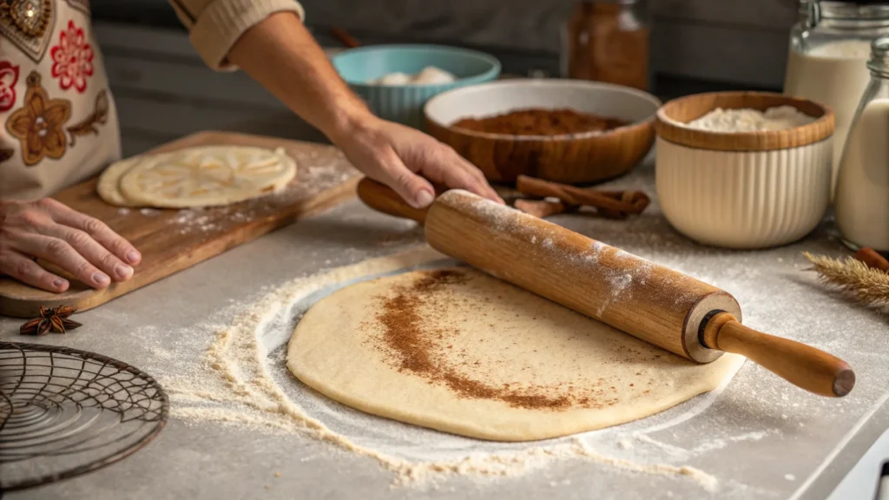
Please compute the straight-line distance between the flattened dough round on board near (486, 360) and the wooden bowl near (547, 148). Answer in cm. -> 32.0 cm
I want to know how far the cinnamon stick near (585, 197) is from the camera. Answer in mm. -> It's roughly 1217 mm from the lens.
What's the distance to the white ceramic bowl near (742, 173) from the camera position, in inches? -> It's about 43.2 in away.
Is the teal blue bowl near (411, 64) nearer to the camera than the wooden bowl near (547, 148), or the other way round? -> The wooden bowl, I think.
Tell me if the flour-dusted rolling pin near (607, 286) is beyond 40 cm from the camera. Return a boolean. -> true
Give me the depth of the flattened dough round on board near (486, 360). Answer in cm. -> The depth is 98.0 cm.
